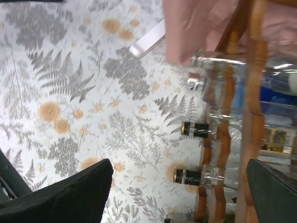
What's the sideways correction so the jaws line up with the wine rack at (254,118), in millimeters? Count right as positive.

80

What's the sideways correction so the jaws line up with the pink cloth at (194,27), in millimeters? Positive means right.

23

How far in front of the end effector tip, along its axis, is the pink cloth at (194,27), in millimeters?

342

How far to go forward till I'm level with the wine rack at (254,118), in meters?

0.099

